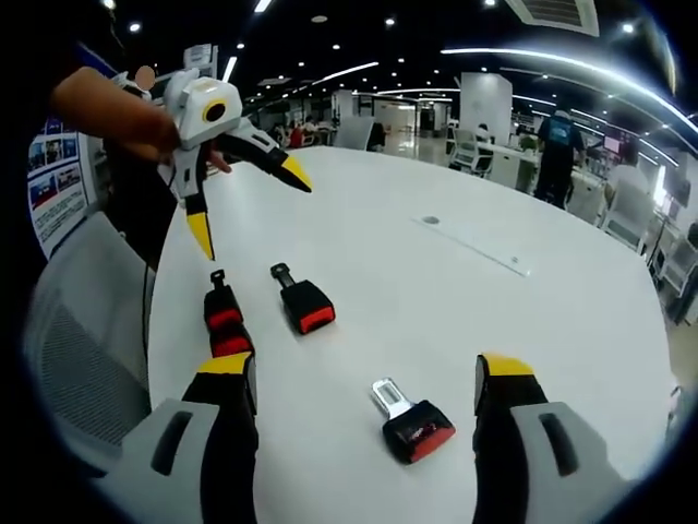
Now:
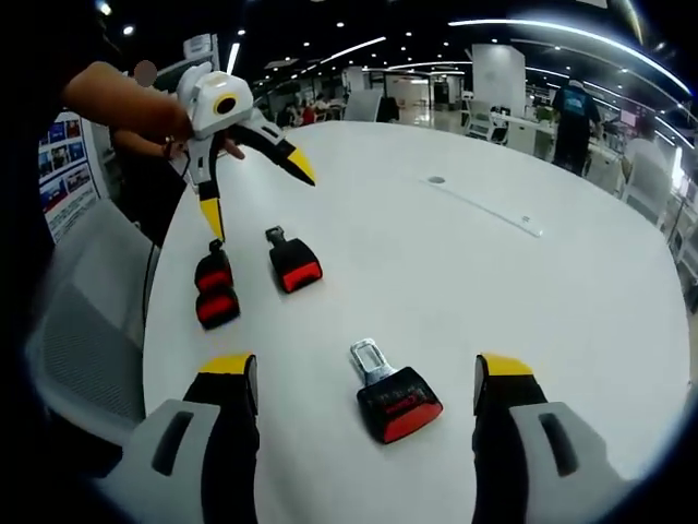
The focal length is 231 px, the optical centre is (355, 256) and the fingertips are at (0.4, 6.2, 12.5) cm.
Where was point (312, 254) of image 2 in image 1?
[325, 297]
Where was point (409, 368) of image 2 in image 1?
[426, 401]
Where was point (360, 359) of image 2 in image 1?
[381, 396]
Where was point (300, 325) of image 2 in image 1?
[319, 367]
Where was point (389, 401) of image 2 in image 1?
[410, 430]
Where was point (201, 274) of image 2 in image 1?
[210, 311]
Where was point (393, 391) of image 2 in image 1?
[412, 421]
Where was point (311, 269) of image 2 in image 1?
[326, 312]
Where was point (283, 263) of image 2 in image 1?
[295, 305]
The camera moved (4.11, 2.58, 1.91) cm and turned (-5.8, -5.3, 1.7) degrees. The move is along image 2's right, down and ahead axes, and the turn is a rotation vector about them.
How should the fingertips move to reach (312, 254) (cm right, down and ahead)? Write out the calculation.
Same point in image 1: (325, 297)
Lens distortion: small
Without the rotation = (325, 297) rotated by (5.8, 5.3, -1.7) degrees = (348, 274)
Disparity in x = 348 - 312 = 36 px
Pixels from centre = 348 - 355 = -7 px
Depth = (focal length × move right - pixels from centre × move ahead) / disparity = (231 × 4.11 - (-7) × 1.91) / 36 = (949.41 - (-13.37)) / 36 = 962.78 / 36 = 26.7 cm
Right of the camera = (x - centre x) × depth / focal length = (312 - 355) × 26.7 / 231 = -5.0 cm
Down from the camera = (y - centre y) × depth / focal length = (254 - 256) × 26.7 / 231 = -0.2 cm
From the fingertips = (right, down, depth) - fingertips = (-5.0, -0.2, 26.7) - (0.4, 6.2, 12.5) = (-5.4, -6.4, 14.2) cm
If I closed now, would that point be between the fingertips? no
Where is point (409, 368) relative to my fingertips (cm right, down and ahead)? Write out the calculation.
Same point in image 1: (426, 401)
Lens distortion: too large to triangulate
Depth ≈ 15.3 cm
Right of the camera ≈ 4.0 cm
Down from the camera ≈ 8.2 cm
From the fingertips = (right, down, depth) - fingertips = (4.0, 8.2, 15.3) - (0.4, 6.2, 12.5) = (3.6, 2.0, 2.8) cm
If I closed now, would that point be between the fingertips? no
